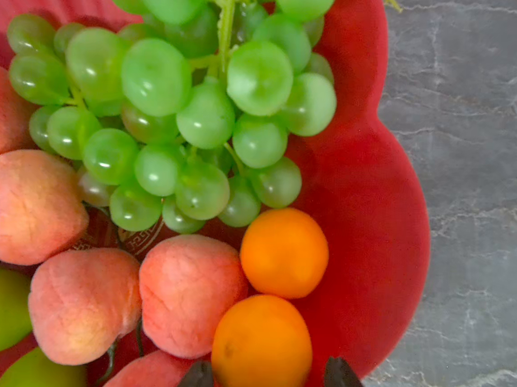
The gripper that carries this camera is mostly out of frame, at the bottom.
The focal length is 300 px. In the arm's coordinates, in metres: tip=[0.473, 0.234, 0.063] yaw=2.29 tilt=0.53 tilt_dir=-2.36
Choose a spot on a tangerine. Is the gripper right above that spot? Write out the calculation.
Tangerine: pixel (262, 335)
Going straight down, the gripper lands at: (269, 376)
Offset right in the picture: about -0.002 m
Offset up in the picture: about 0.014 m
Picture right, in the arm's axes = (cos(yaw), sin(yaw)) = (cos(2.29), sin(2.29)) = (-0.659, 0.752)
Picture up, in the arm's axes = (-sin(yaw), cos(yaw)) = (-0.752, -0.659)
Move = offset right * picture right + offset up * picture up = -0.002 * (-0.659, 0.752) + 0.014 * (-0.752, -0.659) = (-0.009, -0.011) m
New position = tip + move = (0.473, 0.234) + (-0.009, -0.011) = (0.464, 0.223) m
Distance to move = sqrt((-0.009)^2 + (-0.011)^2) = 0.014 m
Lined up (within 0.02 m)? 0.014 < 0.02, so yes
